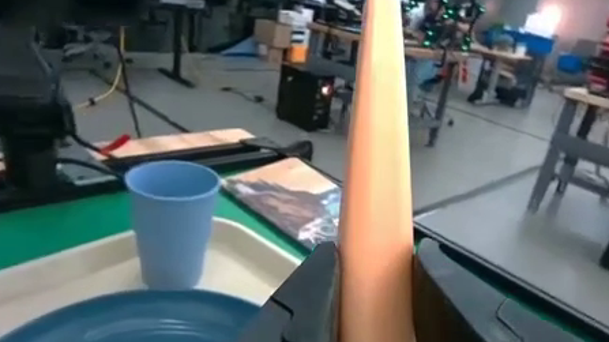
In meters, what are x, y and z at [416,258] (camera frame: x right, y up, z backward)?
(0.024, -0.019, -0.091)

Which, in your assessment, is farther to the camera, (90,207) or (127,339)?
(90,207)

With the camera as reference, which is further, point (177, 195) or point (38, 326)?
point (177, 195)

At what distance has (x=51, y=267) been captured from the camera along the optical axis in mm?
416

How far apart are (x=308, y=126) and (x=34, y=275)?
3.879 m

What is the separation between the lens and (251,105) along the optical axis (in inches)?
180.78

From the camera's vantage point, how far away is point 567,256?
2534mm

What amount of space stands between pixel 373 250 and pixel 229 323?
30.0cm

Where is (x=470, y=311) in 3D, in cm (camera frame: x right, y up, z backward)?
(2.6, -2.2, -6.7)

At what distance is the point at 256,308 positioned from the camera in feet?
1.238

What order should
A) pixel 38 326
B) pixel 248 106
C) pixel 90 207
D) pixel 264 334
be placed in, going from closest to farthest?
pixel 264 334, pixel 38 326, pixel 90 207, pixel 248 106

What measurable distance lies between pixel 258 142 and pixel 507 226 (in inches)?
97.25

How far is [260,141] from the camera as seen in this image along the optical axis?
2.732 feet

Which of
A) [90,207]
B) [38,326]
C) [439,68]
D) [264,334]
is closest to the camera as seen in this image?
[264,334]

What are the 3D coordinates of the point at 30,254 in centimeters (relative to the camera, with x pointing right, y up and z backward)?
(-27.5, -8.5, -46.3)

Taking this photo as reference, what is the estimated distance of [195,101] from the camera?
14.585 ft

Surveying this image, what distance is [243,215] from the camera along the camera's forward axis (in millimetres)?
592

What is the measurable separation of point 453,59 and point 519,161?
51.77 inches

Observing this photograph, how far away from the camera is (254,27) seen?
19.196ft

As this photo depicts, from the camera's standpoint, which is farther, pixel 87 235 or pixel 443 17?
pixel 443 17

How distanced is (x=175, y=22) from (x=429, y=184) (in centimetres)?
360.5

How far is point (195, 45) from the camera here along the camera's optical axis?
5589mm

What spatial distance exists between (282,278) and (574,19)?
5.652 m
